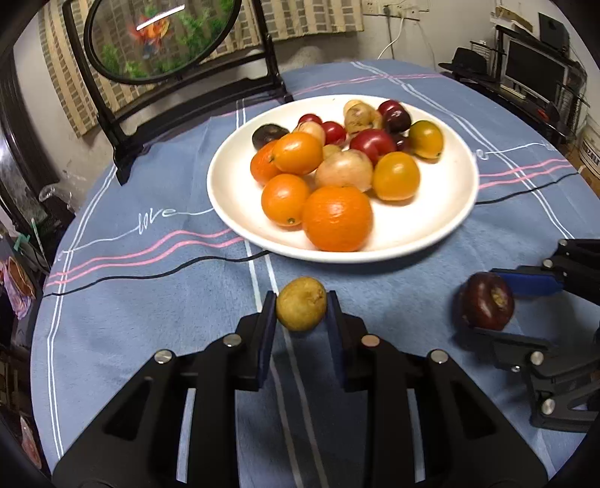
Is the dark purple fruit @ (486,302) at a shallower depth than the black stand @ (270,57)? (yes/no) yes
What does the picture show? A black gripper holds a small yellow-brown fruit in front of a white plate of mixed fruits, while another gripper at the right has a dark fruit.
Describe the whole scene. A white plate piled with orange, red, yellow and dark round fruits sits on a blue cloth with white, pink and black lines. In front of it, black gripper jaws hold a small yellow-brown fruit, and another gripper at the right is at a dark reddish-purple fruit. Behind are a black frame with an oval panel, a patterned curtain and a dark screen on a stand.
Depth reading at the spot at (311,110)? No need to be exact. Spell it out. twenty-seven centimetres
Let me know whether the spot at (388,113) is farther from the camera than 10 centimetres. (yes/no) yes
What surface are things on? A blue cloth with lines on it
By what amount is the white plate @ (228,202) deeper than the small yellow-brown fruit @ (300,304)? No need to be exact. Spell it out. eight centimetres
